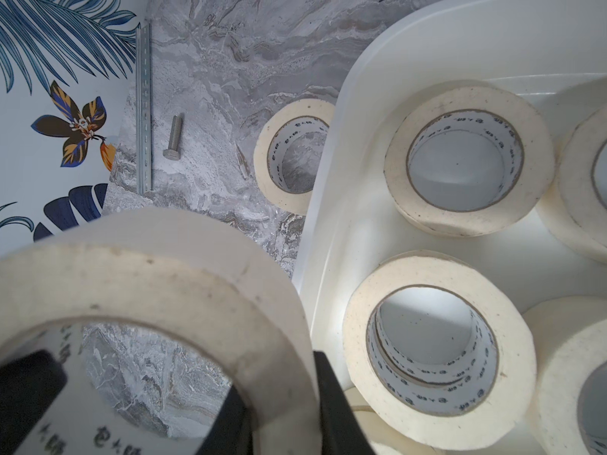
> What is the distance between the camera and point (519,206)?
20.8 cm.
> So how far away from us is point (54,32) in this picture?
39.8 cm.
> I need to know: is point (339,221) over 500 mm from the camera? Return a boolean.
False
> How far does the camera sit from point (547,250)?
22.8 cm.
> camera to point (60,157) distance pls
43.1 cm.
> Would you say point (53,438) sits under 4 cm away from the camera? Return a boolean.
False
